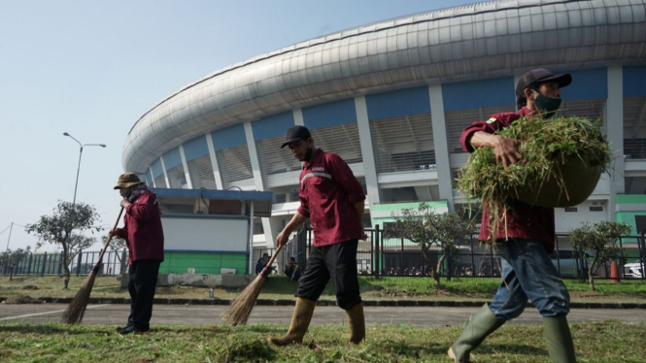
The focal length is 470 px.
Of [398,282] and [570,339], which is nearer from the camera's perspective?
[570,339]

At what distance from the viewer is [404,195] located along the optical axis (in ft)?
117

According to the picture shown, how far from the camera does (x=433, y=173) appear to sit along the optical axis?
30141 millimetres

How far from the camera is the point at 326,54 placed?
30.0m

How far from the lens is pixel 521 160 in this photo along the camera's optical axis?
2506 millimetres

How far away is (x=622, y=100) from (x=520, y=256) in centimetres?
3031

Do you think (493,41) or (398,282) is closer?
(398,282)

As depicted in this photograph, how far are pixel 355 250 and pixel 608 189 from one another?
29.3 m

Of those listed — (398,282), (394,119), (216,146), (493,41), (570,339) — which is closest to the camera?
(570,339)

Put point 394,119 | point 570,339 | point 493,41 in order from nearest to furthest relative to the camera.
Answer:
point 570,339 → point 493,41 → point 394,119

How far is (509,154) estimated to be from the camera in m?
2.52

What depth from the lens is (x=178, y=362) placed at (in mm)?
3043

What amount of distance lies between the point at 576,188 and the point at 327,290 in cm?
1329

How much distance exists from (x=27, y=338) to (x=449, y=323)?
520cm

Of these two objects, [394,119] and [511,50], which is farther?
[394,119]

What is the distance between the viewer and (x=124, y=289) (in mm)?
15211

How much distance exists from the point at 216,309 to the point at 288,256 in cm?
1324

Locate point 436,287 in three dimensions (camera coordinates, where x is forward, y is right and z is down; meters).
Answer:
(15.97, 3.82, 3.58)

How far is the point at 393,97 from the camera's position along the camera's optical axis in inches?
1225

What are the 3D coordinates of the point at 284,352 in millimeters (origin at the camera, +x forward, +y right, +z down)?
(3291, -269, 1189)

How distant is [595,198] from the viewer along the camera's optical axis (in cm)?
2806

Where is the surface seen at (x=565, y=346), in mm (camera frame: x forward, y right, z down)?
(2449, 1253, 850)

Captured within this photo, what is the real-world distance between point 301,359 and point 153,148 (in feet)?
144
